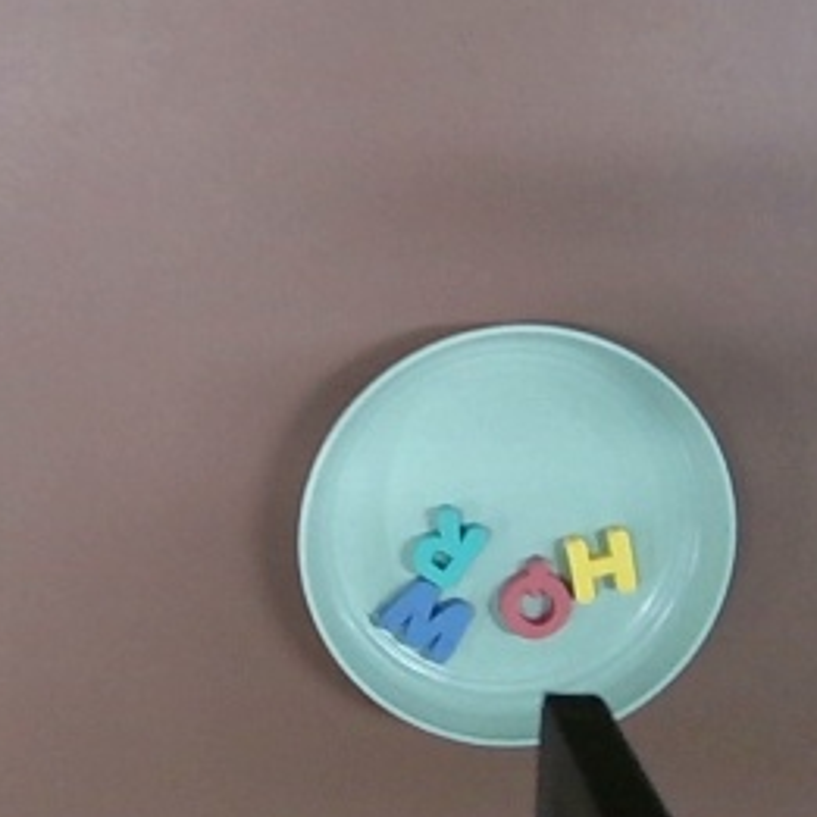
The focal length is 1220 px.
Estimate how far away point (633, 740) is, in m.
0.593
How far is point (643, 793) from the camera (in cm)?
12.4
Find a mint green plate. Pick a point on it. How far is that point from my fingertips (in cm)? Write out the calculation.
Where the fingertips would meet: at (184, 754), depth ~ 16.4 cm
Mint green plate: at (539, 430), depth ~ 56.7 cm
Ahead = object depth - fingertip depth = 56.7 - 16.4 = 40.3 cm
Right of the fingertips ~ 14.1 cm
Down from the fingertips ~ 0.1 cm
Total distance = sqrt(ahead**2 + right**2 + down**2) = sqrt(40.3**2 + 14.1**2 + 0.1**2) = 42.7 cm
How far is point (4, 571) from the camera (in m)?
0.581
